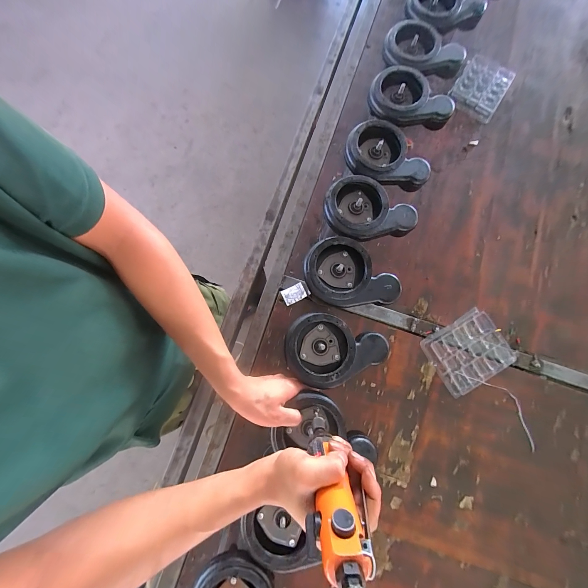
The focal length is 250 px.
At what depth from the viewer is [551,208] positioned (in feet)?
2.257

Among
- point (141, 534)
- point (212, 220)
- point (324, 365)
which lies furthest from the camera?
point (212, 220)

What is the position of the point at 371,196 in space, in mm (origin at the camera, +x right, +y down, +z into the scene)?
(154, -194, 495)

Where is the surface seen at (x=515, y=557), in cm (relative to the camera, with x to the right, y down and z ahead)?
(47.3, 56.2, 53.5)

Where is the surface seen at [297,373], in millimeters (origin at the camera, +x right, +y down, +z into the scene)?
(5, 129, 405)

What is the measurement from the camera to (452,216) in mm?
657

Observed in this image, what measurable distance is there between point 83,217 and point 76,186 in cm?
2.9

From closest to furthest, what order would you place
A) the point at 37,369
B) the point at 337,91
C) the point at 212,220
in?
the point at 37,369 < the point at 337,91 < the point at 212,220

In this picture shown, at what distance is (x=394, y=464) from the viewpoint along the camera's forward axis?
0.554 metres

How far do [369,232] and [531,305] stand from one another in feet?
1.568

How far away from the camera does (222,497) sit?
0.886 feet

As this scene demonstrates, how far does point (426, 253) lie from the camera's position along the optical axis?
0.622 meters

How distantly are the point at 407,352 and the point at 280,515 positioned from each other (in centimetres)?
41.1

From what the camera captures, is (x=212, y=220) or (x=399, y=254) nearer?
(x=399, y=254)

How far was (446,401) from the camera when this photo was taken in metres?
0.576

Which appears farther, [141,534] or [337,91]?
[337,91]

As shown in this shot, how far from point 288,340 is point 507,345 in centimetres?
54.7

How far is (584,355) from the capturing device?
1.956 feet

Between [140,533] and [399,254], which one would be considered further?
[399,254]

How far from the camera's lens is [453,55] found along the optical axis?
536mm

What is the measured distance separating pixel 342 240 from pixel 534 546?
0.780 meters

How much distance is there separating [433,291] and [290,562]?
0.594 meters

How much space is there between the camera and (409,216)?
455mm
